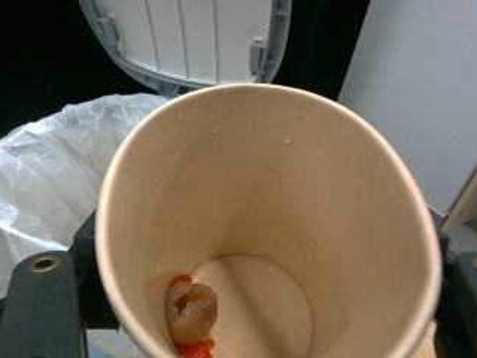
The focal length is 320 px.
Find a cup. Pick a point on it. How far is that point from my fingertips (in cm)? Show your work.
Where the fingertips would meet: at (240, 203), depth ≈ 11.2 cm
Cup: at (318, 194), depth ≈ 11.4 cm
Ahead = object depth − fingertip depth = 11.4 − 11.2 = 0.2 cm
Right of the fingertips ≈ 2.7 cm
Down from the fingertips ≈ -0.3 cm
Distance = √(ahead² + right² + down²) = √(0.2² + 2.7² + (-0.3)²) = 2.7 cm
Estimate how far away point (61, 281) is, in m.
0.062
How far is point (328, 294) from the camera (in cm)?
12.4
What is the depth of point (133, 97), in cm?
33.6
